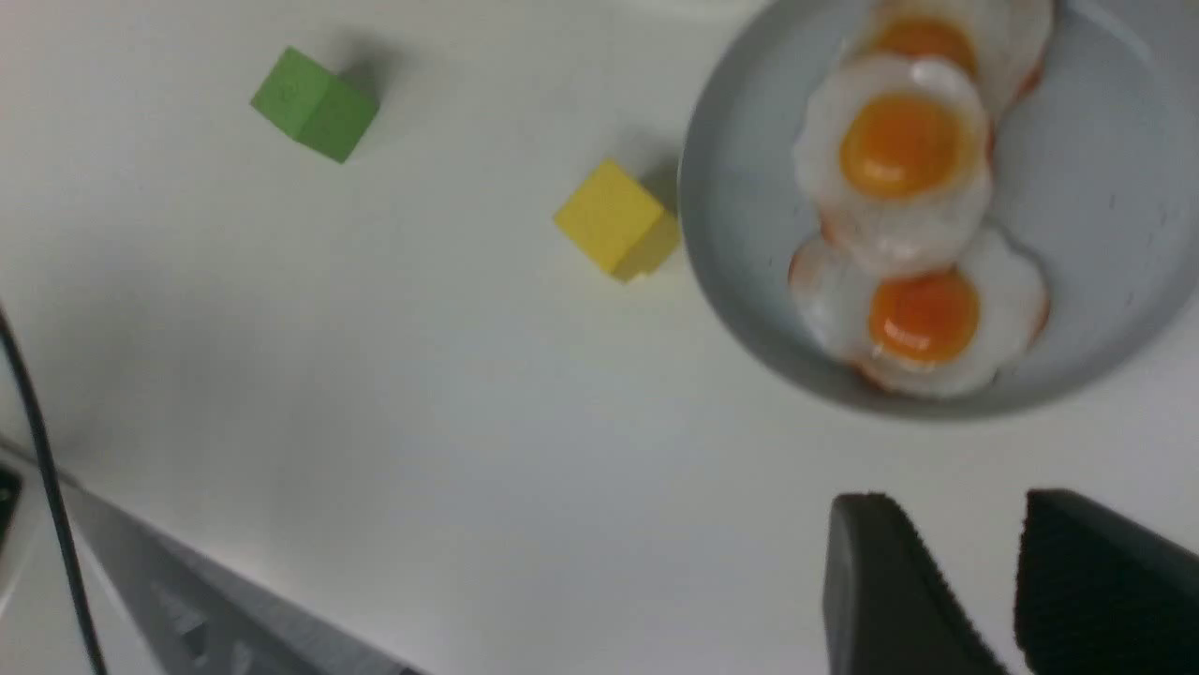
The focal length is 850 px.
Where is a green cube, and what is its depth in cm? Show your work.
Location: (310, 104)
Edge pixels: (293, 139), (334, 75)
Apparent size = √((334 − 293)² + (139 − 75)²) = 76 px
Physical size ≈ 3.4 cm
Depth = focal length × physical size ÷ apparent size = 850 × 3.4 ÷ 76 = 38.0 cm
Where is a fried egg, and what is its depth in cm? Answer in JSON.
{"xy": [930, 331], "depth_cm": 30.3}
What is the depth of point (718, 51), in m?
0.359
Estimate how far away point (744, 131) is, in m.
0.345
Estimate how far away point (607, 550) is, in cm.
35.0
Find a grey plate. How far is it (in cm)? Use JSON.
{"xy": [1097, 157], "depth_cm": 30.0}
